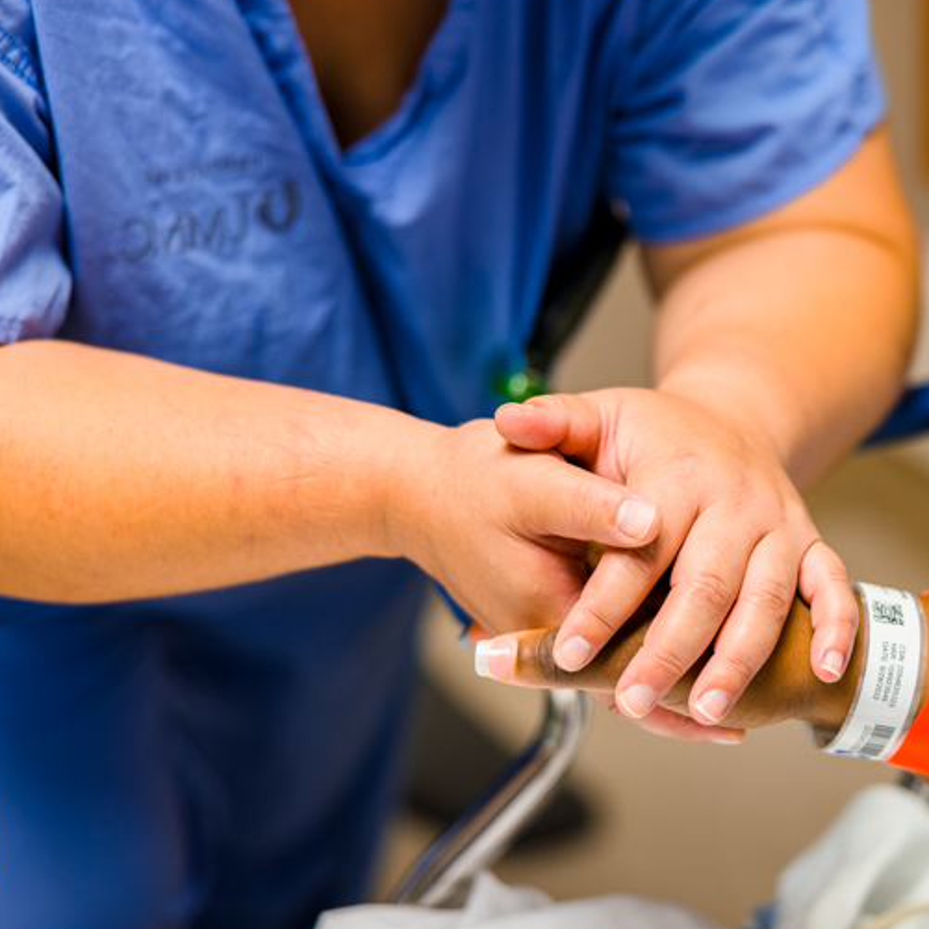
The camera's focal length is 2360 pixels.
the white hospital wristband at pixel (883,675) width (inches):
1.0
